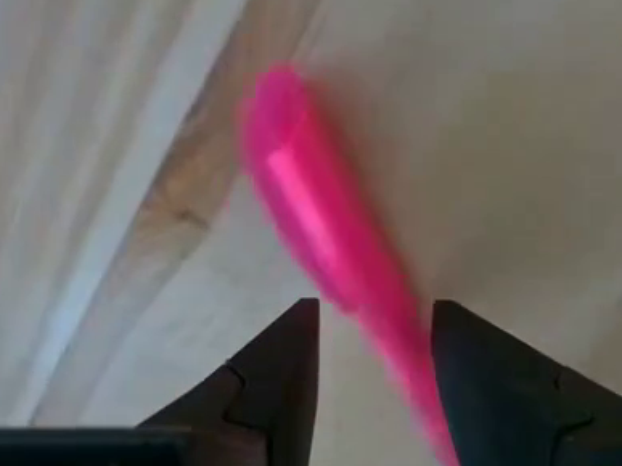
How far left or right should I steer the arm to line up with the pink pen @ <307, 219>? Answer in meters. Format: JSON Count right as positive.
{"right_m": -0.016}
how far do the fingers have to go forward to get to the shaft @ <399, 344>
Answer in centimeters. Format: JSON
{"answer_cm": 0.8}
